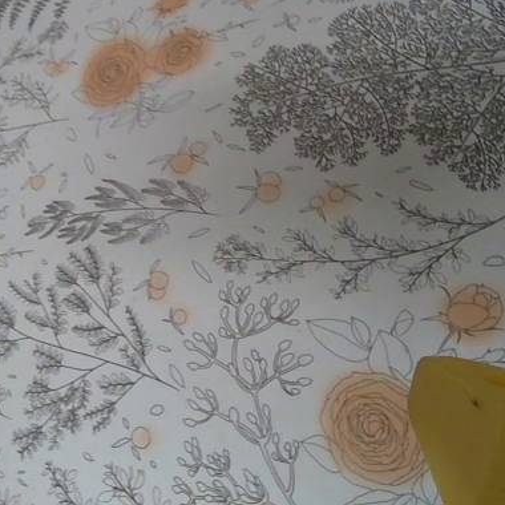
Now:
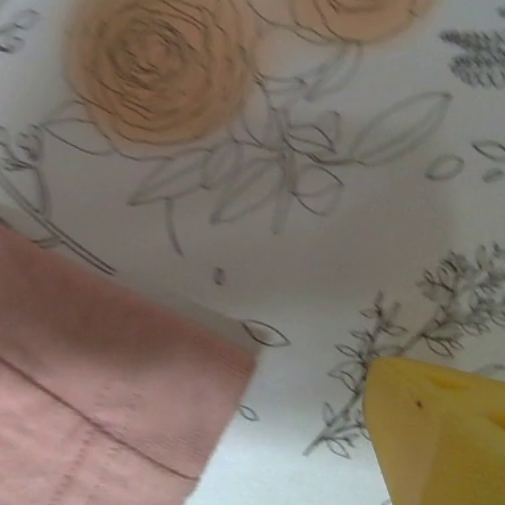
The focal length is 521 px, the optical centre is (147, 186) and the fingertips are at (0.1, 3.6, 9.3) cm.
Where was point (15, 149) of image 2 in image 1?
[281, 449]
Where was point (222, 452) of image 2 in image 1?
out of view
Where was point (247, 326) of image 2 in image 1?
out of view
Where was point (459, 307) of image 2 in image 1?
out of view
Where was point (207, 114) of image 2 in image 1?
[399, 473]
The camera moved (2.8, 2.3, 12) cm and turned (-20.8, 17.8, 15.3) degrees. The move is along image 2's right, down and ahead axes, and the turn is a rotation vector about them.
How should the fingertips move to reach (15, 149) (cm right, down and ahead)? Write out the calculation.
Match in image 1: (281, 449)
Lens distortion: small
Corrected for the turn = (281, 449) rotated by (20.8, -17.8, -15.3) degrees = (144, 218)
Parallax in x = 144 − 15 = 129 px
Pixels from centre = 144 − 147 = -3 px
Depth = (focal length × move right − pixels from centre × move ahead) / parallax = (521 × 2.8 − (-3) × 12) / 129 = (1458.8 − (-36)) / 129 = 1494.8 / 129 = 11.6 cm
Right of the camera = (x − centre x) × depth / focal length = (15 − 147) × 11.6 / 521 = -2.9 cm
Down from the camera = (y − centre y) × depth / focal length = (149 − 186) × 11.6 / 521 = -0.8 cm
From the fingertips = (right, down, depth) − fingertips = (-2.9, -0.8, 11.6) − (0.1, 3.6, 9.3) = (-3.0, -4.4, 2.3) cm
If I closed now, would that point be between the fingertips? no
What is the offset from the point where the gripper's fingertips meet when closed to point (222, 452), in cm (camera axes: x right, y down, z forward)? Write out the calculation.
Match in image 1: out of view, so can't triangulate
Depth ≈ 10.9 cm
Right of the camera = (x − centre x) × depth / focal length = (222 − 147) × 10.9 / 521 = 1.6 cm
Down from the camera = (y − centre y) × depth / focal length = (452 − 186) × 10.9 / 521 = 5.6 cm
From the fingertips = (right, down, depth) − fingertips = (1.6, 5.6, 10.9) − (0.1, 3.6, 9.3) = (1.5, 2.0, 1.6) cm
If I closed now, would that point be between the fingertips? no
